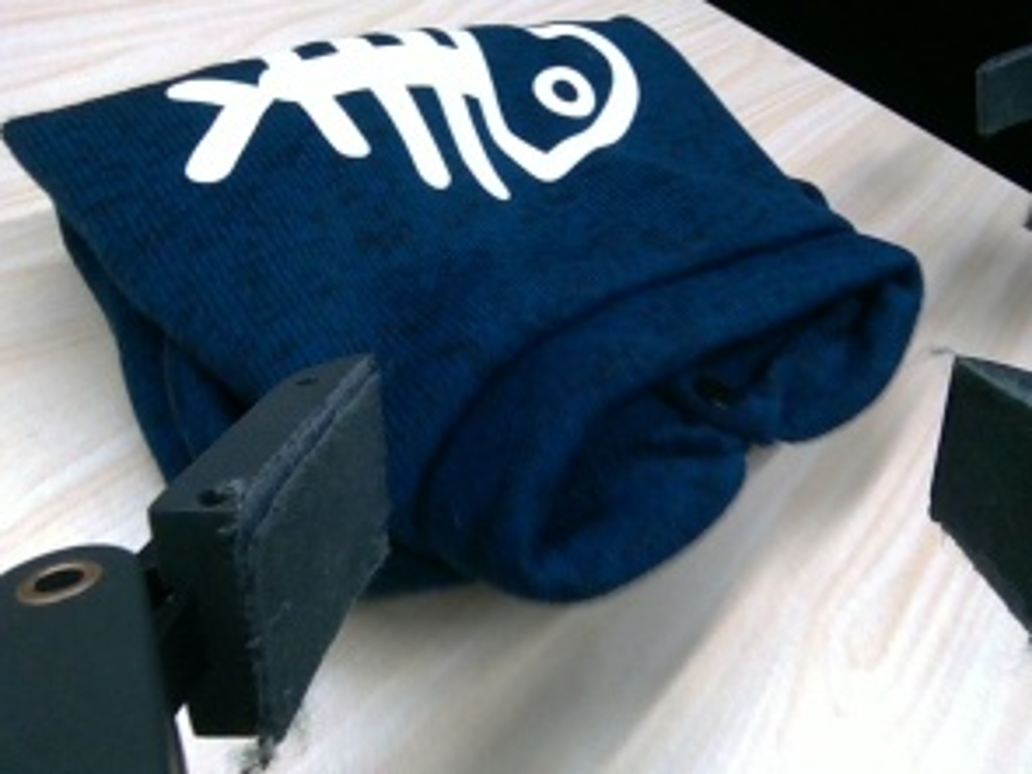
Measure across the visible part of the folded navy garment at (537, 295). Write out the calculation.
Actual size: about 19.2 cm
Edge pixels: (135, 402), (839, 216)
Size in pixels = sqrt((839 - 135)^2 + (402 - 216)^2) = 728 px
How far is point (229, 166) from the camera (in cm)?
16.1
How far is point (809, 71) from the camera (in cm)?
42.2
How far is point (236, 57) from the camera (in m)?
0.28
